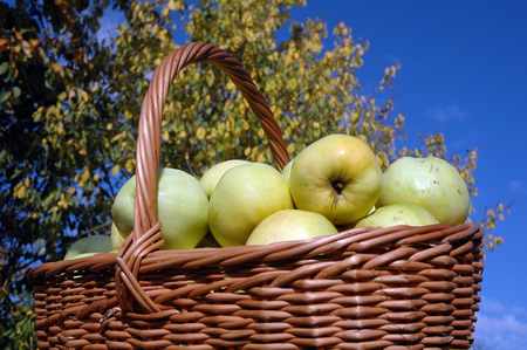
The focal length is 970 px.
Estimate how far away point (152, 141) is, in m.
0.838
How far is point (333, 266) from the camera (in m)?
0.742
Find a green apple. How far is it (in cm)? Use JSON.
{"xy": [170, 208], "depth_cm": 87.6}
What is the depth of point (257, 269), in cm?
75.2
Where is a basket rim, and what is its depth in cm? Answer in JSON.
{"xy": [266, 251], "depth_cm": 74.1}
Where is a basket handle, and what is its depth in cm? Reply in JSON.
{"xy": [150, 159], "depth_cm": 83.0}
